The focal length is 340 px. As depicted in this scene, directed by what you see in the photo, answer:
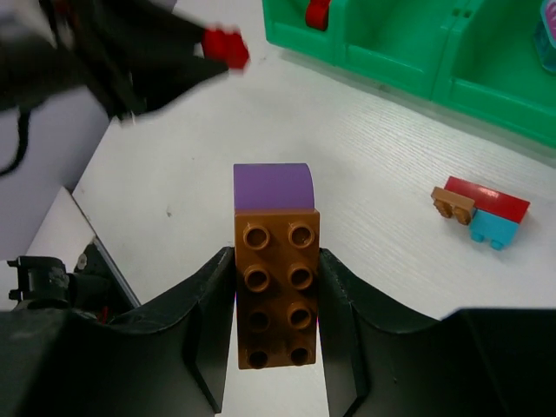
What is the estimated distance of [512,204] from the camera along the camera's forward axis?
0.271m

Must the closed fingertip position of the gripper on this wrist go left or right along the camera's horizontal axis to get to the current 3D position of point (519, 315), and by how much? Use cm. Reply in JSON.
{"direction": "right", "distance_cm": 2.4}

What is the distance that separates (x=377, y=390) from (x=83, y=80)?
9.94 inches

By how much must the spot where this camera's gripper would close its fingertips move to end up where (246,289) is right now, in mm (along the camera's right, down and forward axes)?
(-11, 11, -17)

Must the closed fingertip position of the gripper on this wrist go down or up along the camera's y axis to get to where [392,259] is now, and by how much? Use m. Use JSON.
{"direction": "down", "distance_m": 0.032}

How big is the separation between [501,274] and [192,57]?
1.023 ft

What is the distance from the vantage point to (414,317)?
74 mm

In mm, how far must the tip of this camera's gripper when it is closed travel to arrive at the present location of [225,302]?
41

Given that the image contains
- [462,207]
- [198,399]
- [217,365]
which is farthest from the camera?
[462,207]

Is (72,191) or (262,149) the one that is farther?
(72,191)

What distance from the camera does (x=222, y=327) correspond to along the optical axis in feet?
0.354

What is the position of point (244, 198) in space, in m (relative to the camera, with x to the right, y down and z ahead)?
(-0.012, -0.003, 0.138)

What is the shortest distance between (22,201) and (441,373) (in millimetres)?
852

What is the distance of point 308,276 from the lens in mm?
134

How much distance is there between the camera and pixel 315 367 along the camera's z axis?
0.362m

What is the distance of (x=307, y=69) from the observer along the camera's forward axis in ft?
1.463

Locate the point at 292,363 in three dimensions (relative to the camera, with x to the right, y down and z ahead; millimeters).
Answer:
(7, 63, 138)

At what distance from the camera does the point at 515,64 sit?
314mm

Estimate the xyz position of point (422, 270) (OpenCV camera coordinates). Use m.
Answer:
(0.141, 0.061, 0.325)

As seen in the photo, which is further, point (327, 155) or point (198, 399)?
point (327, 155)

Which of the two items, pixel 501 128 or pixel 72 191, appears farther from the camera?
pixel 72 191

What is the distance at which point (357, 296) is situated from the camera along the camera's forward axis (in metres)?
0.089

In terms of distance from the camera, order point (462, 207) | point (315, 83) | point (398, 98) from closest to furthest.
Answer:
point (462, 207) < point (398, 98) < point (315, 83)

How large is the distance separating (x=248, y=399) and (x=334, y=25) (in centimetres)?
42.8

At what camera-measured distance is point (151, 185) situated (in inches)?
22.48

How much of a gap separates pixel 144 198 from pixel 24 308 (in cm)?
22.6

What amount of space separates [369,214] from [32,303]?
44.3 cm
